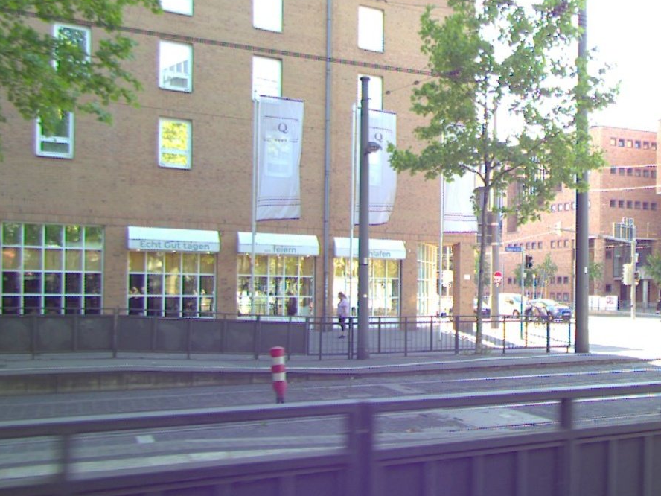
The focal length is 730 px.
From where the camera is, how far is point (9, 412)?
10129 millimetres

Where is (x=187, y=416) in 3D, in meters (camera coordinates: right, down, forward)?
(-1.72, 2.00, 9.44)

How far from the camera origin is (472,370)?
13.9 meters

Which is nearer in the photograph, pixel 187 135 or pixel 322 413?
pixel 322 413

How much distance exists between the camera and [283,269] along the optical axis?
30.2 meters

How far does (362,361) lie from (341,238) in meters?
16.2

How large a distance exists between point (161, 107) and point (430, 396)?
20797 mm

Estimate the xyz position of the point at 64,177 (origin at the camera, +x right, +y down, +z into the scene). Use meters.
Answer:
(-8.93, -2.27, 27.62)

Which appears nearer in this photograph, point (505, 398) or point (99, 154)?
point (505, 398)

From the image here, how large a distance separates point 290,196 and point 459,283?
1102 cm

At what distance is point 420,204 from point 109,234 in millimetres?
12475

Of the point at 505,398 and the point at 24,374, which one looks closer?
the point at 505,398

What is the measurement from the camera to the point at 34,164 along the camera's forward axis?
27325mm

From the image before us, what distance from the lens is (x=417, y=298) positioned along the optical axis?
3311 centimetres

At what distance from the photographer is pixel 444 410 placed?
934 cm

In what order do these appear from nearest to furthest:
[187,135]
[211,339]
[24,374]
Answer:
1. [24,374]
2. [211,339]
3. [187,135]

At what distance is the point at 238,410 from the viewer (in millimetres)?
9673

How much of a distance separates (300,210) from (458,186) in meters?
6.56

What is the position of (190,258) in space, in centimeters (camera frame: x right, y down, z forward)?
(-513, 42, 2914)

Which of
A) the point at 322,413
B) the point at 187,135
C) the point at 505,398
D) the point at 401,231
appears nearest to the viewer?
the point at 322,413

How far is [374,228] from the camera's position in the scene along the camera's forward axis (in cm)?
3152

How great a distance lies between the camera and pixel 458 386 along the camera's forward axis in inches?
461

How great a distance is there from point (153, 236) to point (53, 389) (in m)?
16.2
